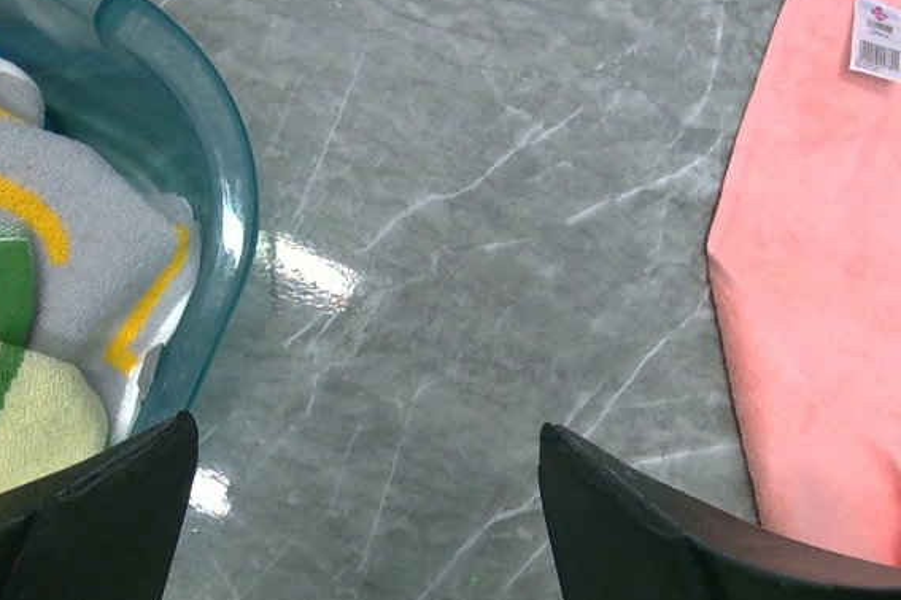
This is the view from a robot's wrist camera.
Operator: How far would my fingertips travel in a straight line to get to the towel at [803, 246], in millimeters? Just the number.
Robot: 295
Operator: Estimate how far the sewn-in white label at [877, 19] sits to the left or right of the gripper tips. [millimeters]
Robot: right: 260
Operator: how far till the fingertips are even with the sewn-in white label at [877, 19]
[millimeters] Just the number.
Robot: 269
